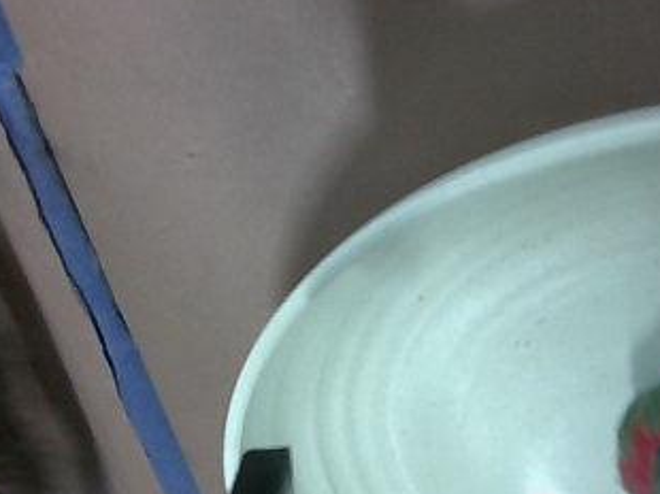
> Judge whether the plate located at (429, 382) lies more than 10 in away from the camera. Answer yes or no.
no
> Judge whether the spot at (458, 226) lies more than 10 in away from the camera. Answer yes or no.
no
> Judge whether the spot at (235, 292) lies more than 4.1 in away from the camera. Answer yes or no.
yes
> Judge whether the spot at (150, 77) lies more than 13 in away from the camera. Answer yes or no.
no
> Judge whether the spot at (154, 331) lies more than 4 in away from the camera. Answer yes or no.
yes
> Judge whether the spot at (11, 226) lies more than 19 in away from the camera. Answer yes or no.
no
